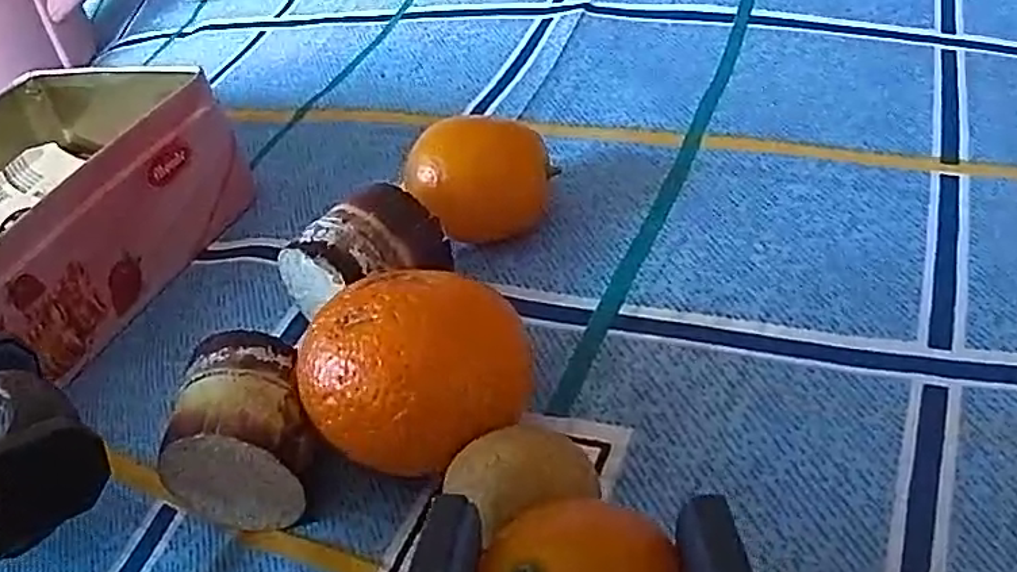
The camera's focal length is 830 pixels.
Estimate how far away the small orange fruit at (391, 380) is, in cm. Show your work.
Actual size: about 4.4 cm
Edge pixels: (318, 430), (507, 301)
Size in the image = sqrt((507 - 318)^2 + (430 - 301)^2) = 229 px
Distance = focal length * actual size / size in the image = 830 * 4.4 / 229 = 15.9 cm
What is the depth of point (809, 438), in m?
0.16
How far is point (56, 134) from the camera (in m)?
0.32
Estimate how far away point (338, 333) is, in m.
0.15
